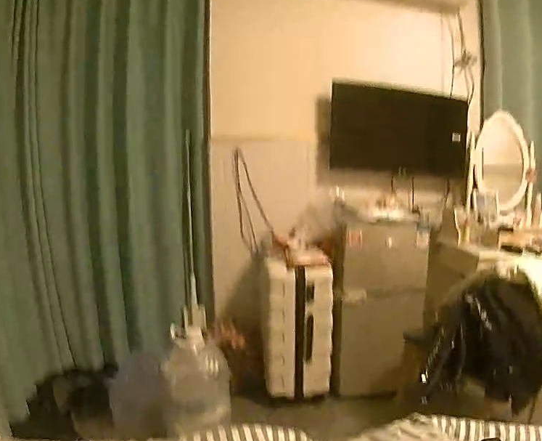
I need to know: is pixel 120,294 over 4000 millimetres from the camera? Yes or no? No.
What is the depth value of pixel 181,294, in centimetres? Approx. 220.1 centimetres.
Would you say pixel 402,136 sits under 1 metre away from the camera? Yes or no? No.
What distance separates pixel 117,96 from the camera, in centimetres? Approx. 204.2 centimetres.
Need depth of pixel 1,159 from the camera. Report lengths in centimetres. Approx. 174.4 centimetres.
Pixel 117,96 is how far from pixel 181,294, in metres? Approx. 1.046 metres.
